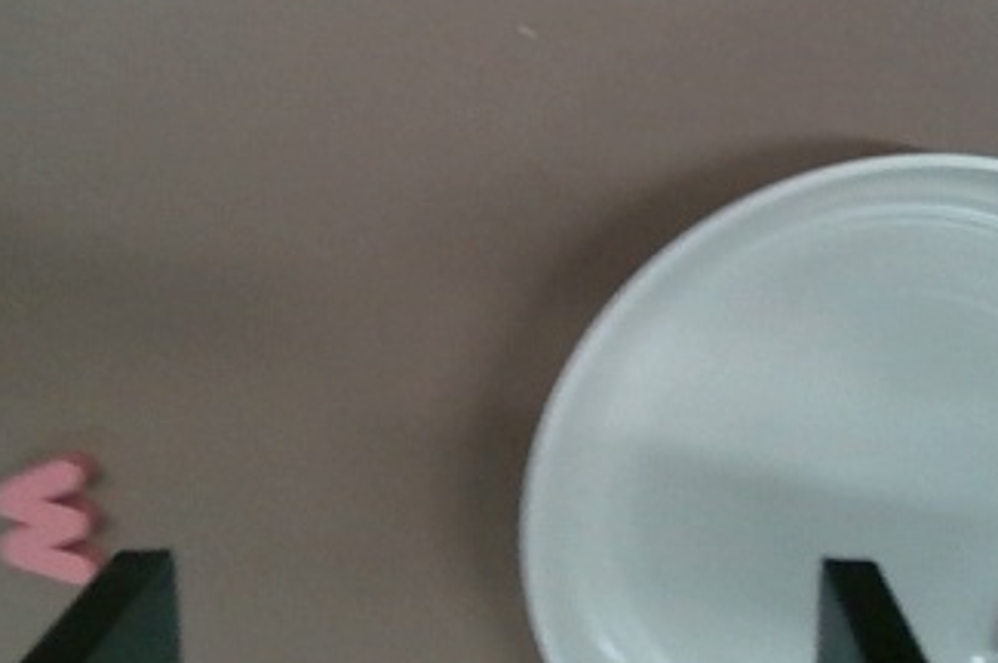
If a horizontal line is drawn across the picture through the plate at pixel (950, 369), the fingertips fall below it.
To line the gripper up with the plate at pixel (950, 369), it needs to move 10.9 cm to the right.
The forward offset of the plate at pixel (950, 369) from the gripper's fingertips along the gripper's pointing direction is 15.0 cm.
